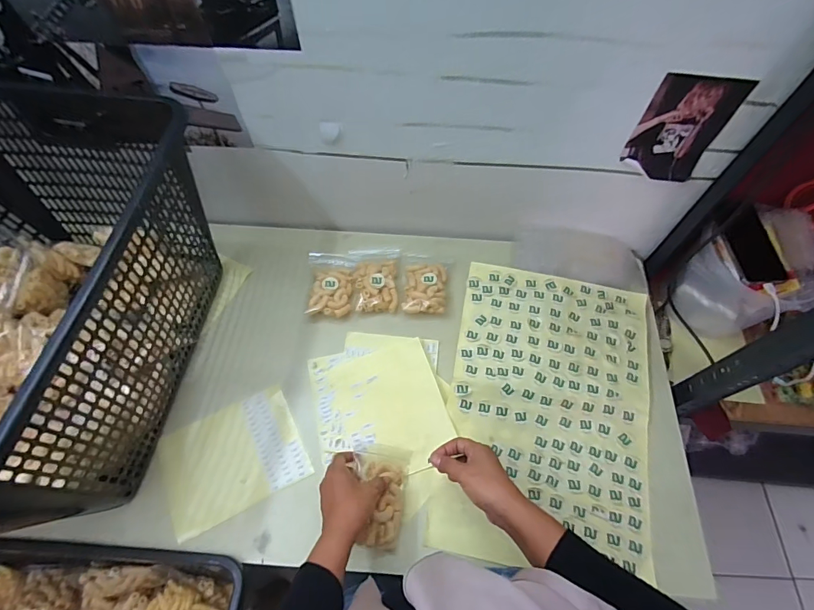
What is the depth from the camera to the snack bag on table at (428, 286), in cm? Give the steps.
Edge pixels: (425, 257), (425, 315)
True size across the line of sight ≈ 10.7 cm
Size in the image = 315 − 257 = 58 px
Focal length ≈ 410 px
Depth = focal length × true size ÷ size in the image = 410 × 10.7 ÷ 58 = 75.6 cm
